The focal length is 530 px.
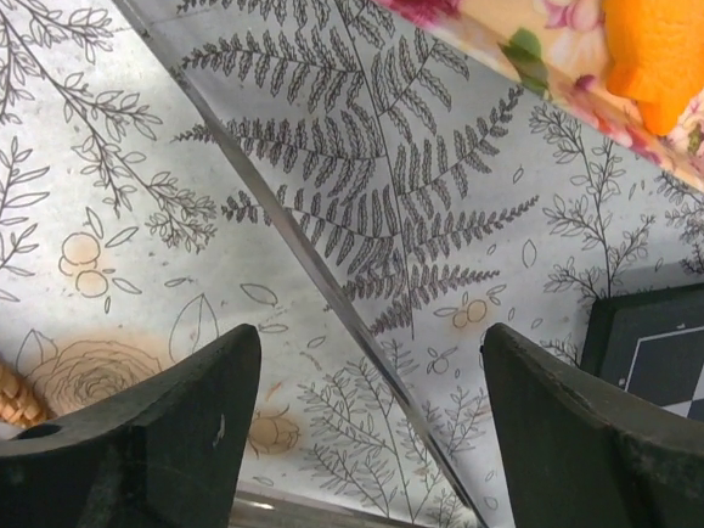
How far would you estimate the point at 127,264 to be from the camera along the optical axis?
14.7 centimetres

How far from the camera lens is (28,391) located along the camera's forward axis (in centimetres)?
15.3

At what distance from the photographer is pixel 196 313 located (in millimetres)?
158

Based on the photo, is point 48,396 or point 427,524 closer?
point 48,396

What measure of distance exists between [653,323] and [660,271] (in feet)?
0.088

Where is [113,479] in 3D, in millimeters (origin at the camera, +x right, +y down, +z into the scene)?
(-31, 28, 69)

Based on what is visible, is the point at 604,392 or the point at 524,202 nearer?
the point at 604,392

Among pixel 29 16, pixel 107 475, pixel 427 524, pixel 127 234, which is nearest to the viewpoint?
pixel 107 475

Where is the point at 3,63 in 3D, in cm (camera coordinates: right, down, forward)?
(-7.8, -4.5, 12.1)

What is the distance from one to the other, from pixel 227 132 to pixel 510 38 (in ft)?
0.266

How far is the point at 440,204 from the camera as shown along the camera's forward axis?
0.163 m

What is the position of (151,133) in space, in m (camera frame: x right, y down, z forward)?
(-0.050, -0.033, 0.135)

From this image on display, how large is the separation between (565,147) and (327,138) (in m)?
0.078

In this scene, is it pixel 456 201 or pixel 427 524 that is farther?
pixel 427 524

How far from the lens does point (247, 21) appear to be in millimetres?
129

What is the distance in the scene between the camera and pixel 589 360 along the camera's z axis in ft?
0.647

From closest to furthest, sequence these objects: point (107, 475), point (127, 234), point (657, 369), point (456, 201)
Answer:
point (107, 475) → point (127, 234) → point (456, 201) → point (657, 369)

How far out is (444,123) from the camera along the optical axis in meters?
0.153

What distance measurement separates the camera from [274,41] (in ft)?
0.436

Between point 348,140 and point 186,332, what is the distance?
0.075 meters

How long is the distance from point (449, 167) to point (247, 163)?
0.196 feet

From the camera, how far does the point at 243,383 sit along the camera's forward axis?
132mm
